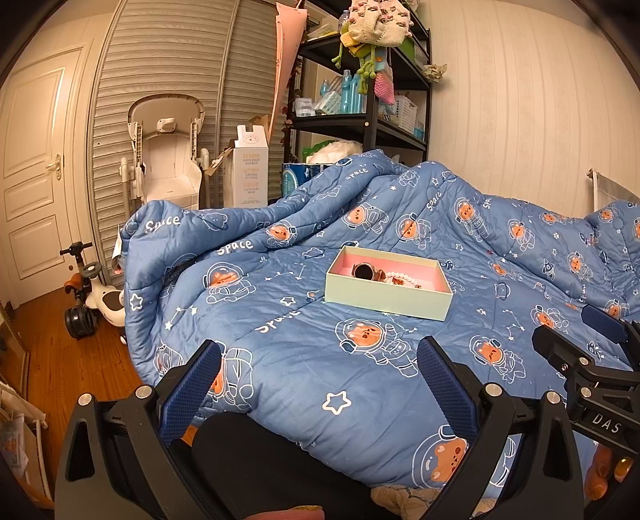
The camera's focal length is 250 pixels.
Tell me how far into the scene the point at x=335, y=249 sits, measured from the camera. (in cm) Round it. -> about 59 centimetres
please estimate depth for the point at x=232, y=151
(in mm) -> about 677 millimetres
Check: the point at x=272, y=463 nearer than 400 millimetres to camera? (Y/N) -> Y
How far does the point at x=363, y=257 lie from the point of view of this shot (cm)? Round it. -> about 50 centimetres
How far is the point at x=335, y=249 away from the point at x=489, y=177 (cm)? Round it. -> about 125 centimetres
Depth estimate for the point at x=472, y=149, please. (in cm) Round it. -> about 117 centimetres
